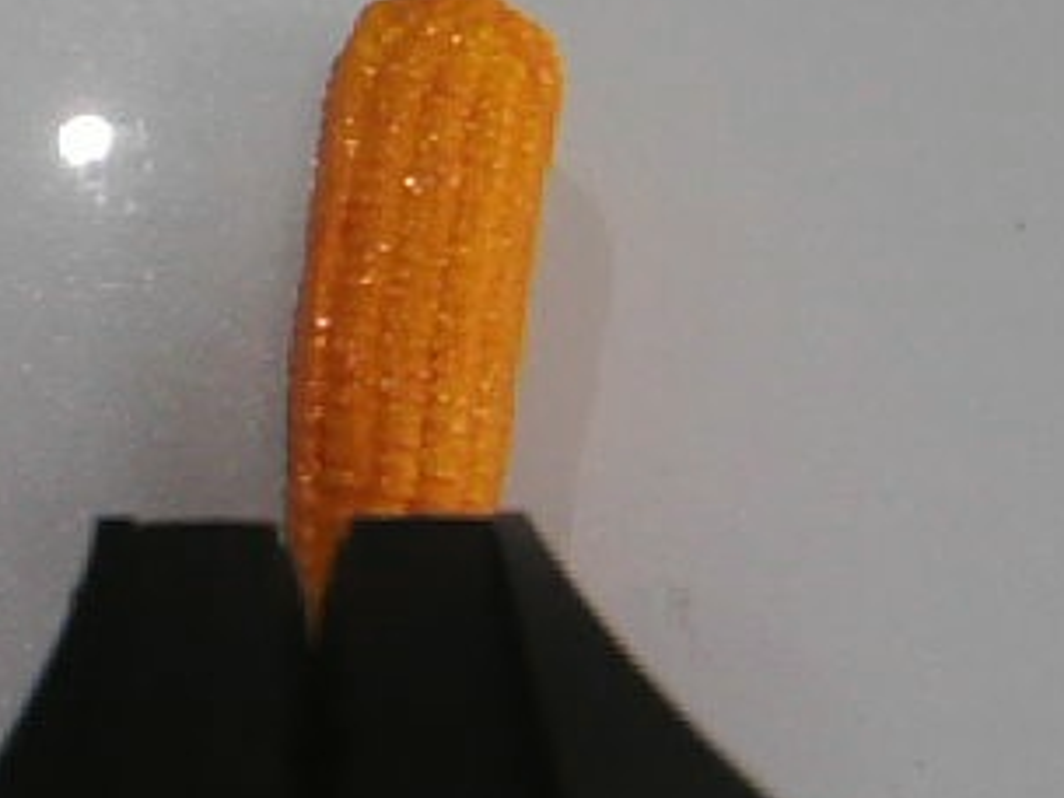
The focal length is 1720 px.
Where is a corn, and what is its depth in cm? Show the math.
Position in the image: (442, 103)
Edges: (305, 283), (523, 314)
Span in pixels = sqrt((523 - 305)^2 + (314 - 283)^2) = 220 px
Actual span ≈ 4.0 cm
Distance from the camera = focal length * actual span / span in pixels = 1720 * 4.0 / 220 = 31.3 cm
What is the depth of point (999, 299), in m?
0.342
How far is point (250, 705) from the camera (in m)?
0.091
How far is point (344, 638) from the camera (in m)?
0.102
